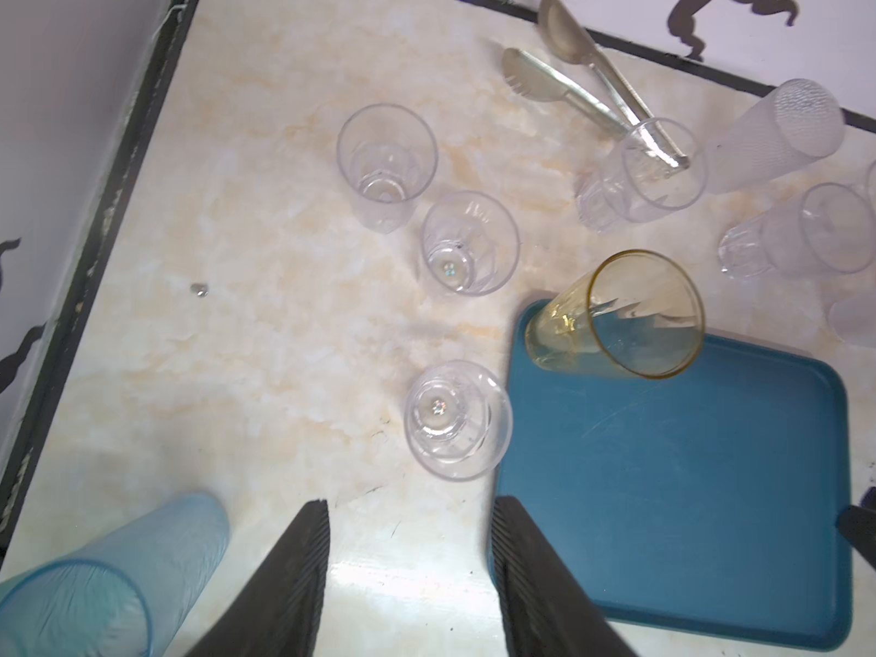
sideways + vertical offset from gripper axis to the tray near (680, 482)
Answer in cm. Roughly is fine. You'd move 27cm to the right and 22cm down.
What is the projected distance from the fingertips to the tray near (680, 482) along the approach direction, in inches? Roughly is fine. I'd say 8in.
